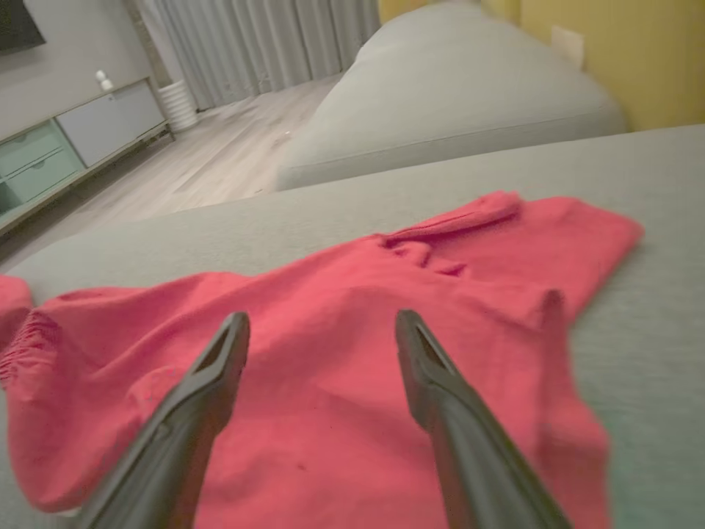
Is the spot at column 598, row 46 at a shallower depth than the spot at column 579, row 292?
Nope

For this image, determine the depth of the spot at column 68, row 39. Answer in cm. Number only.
245.0

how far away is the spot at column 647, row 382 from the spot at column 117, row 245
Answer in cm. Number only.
49.3

